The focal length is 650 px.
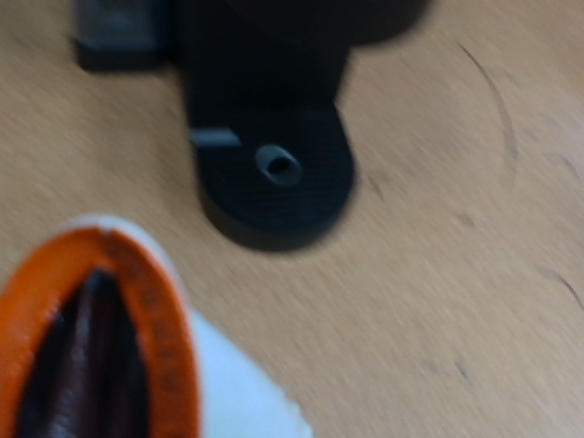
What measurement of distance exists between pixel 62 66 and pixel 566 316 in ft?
1.408

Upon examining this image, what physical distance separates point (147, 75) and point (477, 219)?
28.9 centimetres

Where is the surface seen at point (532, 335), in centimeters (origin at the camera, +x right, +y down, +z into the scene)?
(16.9, 8.2, 46.3)

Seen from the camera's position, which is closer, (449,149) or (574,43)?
(449,149)

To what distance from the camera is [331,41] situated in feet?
0.962

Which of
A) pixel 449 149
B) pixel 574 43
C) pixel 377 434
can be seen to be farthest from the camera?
pixel 574 43

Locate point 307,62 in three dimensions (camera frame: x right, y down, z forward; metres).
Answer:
(0.011, -0.110, 0.453)

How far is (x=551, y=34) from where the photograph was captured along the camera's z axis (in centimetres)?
64.1

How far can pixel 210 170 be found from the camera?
17.93 inches

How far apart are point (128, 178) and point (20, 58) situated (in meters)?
0.142

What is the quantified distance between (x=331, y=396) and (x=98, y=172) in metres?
0.229

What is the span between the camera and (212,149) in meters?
0.465

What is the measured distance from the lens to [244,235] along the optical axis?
1.471 feet

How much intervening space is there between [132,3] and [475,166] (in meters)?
0.300

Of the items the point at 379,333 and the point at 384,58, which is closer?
the point at 379,333

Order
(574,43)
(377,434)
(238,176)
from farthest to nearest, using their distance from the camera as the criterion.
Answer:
(574,43), (238,176), (377,434)

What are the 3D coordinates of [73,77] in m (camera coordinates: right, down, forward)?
(-0.173, -0.112, 0.513)

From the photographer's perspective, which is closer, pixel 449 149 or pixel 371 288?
pixel 371 288

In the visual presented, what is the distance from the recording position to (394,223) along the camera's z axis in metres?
0.494

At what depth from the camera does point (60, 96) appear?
501 millimetres

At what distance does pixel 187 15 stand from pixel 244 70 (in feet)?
0.181

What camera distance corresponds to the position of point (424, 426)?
1.367ft

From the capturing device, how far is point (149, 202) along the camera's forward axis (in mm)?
467
